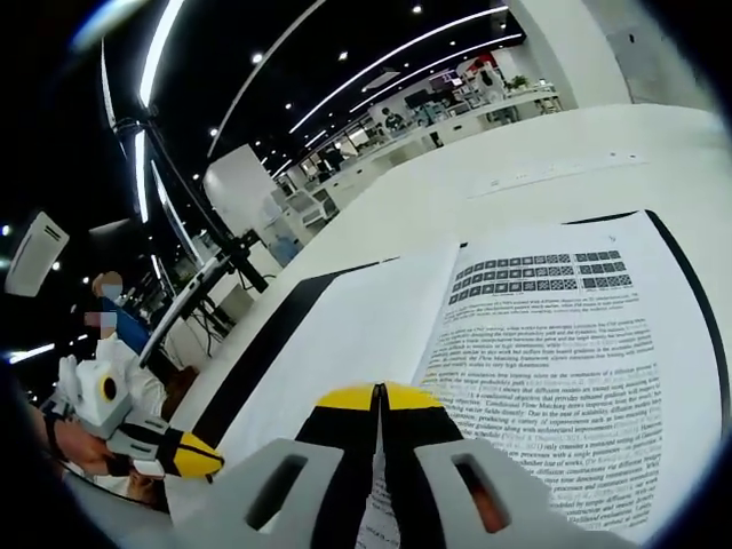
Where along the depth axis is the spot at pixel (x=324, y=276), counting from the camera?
376 mm
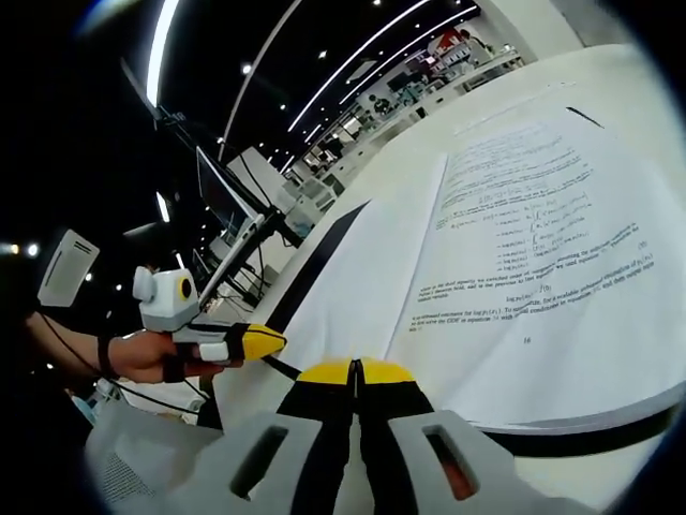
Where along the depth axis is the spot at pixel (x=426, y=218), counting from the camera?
197 mm
